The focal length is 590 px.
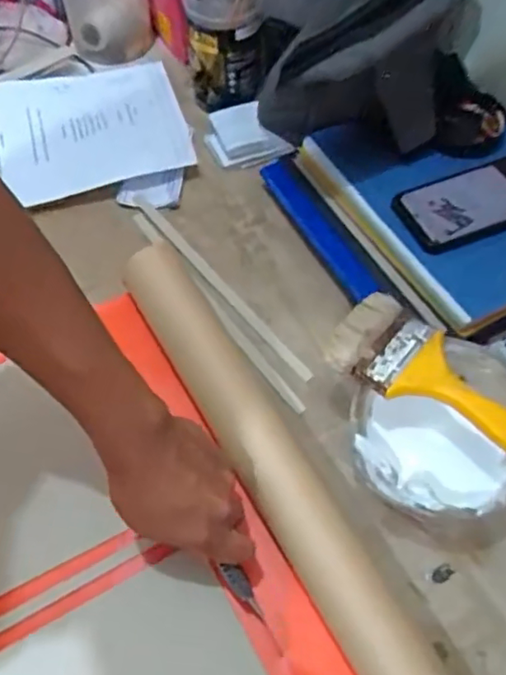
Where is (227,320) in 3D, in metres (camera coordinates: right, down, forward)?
(-0.025, -0.017, 0.582)

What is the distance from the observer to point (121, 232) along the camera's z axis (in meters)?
0.661

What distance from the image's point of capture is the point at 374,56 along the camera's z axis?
0.525 meters

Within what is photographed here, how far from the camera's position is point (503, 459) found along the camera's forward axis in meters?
0.475

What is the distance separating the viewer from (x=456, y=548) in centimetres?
47.5

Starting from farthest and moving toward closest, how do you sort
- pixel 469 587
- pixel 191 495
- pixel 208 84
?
pixel 208 84
pixel 469 587
pixel 191 495

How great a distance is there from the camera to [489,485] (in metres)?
0.472

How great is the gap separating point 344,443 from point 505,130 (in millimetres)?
396

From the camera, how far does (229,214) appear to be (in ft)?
2.204

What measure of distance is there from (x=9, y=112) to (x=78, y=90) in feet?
0.307

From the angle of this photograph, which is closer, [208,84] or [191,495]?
[191,495]

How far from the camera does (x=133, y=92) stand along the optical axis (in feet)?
2.507

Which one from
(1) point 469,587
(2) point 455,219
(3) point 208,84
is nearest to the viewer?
(1) point 469,587

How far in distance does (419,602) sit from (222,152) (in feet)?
1.717

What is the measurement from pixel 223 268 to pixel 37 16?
0.502 meters

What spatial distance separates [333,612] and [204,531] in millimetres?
117

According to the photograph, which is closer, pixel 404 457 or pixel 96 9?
pixel 404 457

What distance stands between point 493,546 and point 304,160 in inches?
17.05

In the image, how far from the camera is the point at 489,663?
1.409 feet

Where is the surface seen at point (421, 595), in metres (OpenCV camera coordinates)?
(0.133, 0.203, 0.456)

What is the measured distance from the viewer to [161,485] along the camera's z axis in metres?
0.389

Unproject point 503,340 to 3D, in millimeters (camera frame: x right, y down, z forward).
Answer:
(242, 4, 571)
